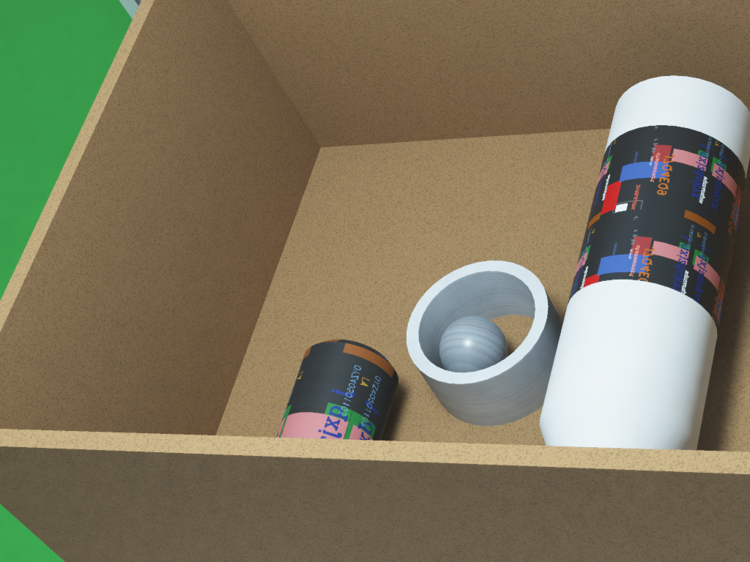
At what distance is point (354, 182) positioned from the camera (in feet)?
3.884

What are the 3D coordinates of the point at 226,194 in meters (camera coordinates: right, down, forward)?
(-0.101, -0.059, 1.106)

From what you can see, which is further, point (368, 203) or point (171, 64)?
point (368, 203)

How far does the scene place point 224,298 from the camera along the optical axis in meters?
1.101

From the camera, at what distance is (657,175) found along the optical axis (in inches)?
37.59

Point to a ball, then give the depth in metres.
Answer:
(472,345), 0.996 metres

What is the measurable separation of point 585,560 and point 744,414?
8.21 inches

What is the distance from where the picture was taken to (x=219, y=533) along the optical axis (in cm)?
86.4

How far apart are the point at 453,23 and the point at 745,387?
309 mm

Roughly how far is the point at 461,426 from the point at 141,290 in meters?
0.217

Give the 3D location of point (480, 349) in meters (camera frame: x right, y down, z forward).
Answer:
(0.065, 0.042, 0.996)

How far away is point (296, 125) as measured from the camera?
1.191 m

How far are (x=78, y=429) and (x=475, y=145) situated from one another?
0.366m

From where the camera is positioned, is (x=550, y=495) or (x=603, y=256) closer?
(x=550, y=495)

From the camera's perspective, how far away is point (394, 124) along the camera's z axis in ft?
3.854

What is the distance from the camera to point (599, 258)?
3.076 feet

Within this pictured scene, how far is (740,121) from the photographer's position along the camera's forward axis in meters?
0.994

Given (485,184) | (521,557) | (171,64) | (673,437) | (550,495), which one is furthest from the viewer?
(485,184)
